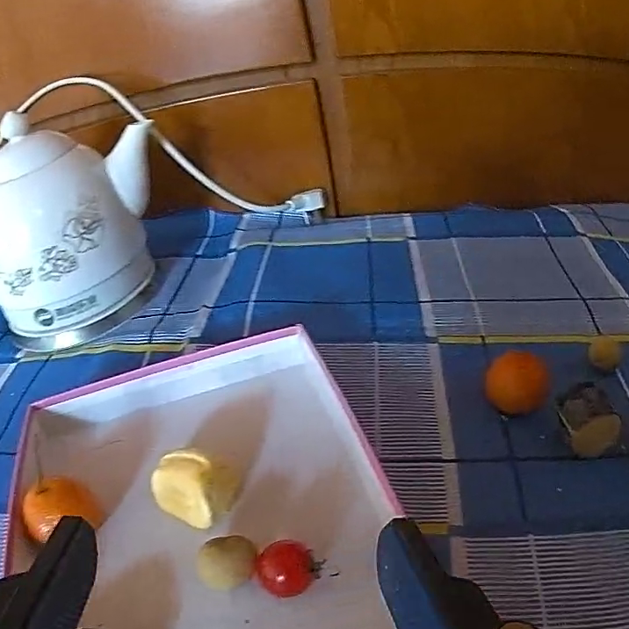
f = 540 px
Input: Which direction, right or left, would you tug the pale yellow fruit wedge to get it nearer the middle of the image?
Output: right
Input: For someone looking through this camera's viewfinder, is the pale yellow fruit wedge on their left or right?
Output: left
